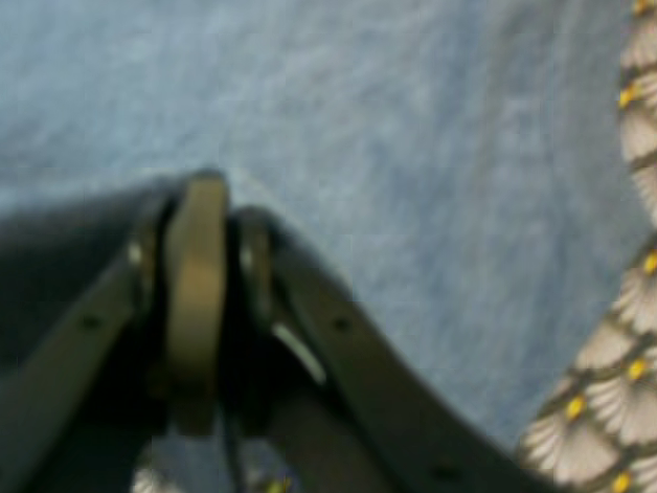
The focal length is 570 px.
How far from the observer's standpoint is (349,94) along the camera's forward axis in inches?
9.22

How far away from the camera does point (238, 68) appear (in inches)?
9.03

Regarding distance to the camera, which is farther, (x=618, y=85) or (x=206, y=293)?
(x=618, y=85)

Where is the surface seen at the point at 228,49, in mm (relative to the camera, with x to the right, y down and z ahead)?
(-41, -79, 231)

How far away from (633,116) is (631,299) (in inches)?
2.82

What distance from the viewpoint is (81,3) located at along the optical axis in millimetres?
227

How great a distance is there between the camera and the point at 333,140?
22.9 cm

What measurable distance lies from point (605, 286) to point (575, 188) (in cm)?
3.8

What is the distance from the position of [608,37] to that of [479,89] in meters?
0.057

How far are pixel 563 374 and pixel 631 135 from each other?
3.79 inches

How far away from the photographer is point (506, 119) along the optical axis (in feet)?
0.793

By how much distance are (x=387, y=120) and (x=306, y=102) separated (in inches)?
1.28

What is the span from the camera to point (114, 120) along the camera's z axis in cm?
21.8

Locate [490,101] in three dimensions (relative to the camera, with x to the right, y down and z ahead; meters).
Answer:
(0.060, -0.056, 0.243)

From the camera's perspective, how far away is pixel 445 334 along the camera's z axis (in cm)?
22.1

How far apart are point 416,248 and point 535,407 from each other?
0.071 meters

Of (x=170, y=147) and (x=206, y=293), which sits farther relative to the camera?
(x=170, y=147)

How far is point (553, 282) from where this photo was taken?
0.231 meters

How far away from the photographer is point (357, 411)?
66mm

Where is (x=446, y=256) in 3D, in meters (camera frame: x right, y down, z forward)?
(0.042, 0.004, 0.227)

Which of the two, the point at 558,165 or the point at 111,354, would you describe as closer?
the point at 111,354
